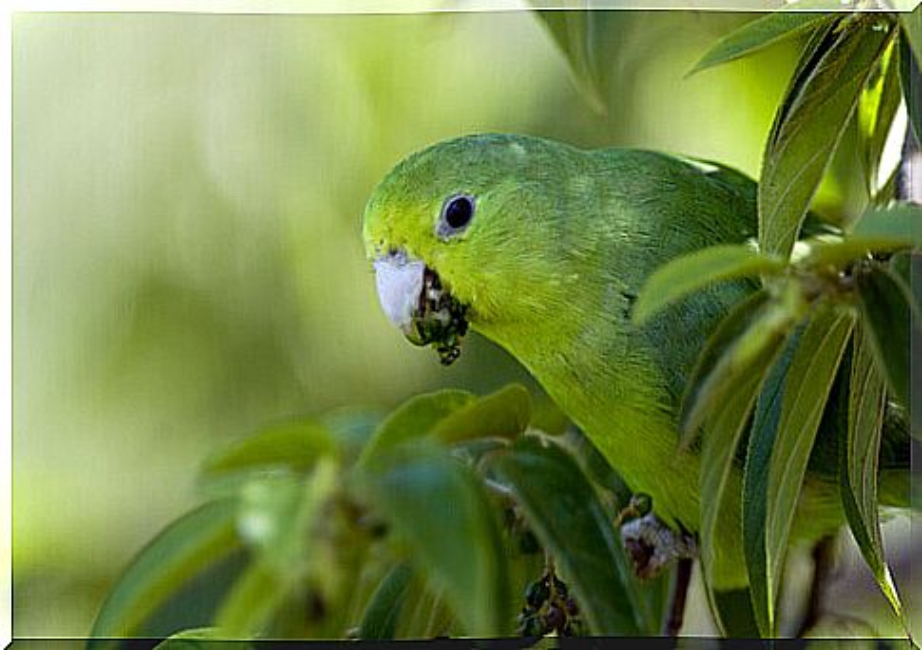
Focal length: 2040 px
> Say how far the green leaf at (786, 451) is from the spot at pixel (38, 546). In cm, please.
11.7 centimeters
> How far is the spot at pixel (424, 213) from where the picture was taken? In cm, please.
Around 29.9 centimeters.
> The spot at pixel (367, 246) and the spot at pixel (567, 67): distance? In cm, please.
About 4.3 centimeters, straight-line.
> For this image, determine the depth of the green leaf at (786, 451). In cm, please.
27.6 centimeters, roughly.
